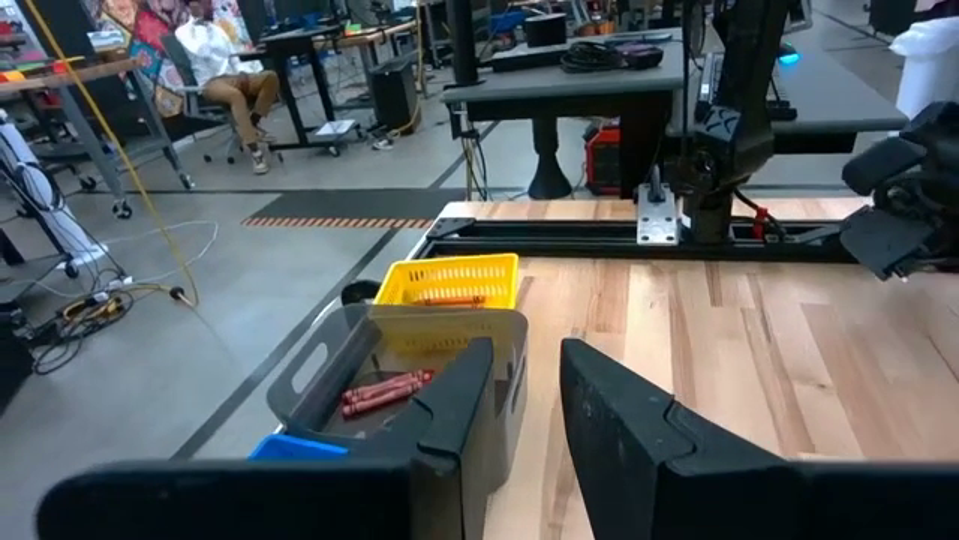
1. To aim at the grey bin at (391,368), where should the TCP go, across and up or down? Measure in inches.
4.2 in left, 8.3 in down.
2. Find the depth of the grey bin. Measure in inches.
About 20.0 in.
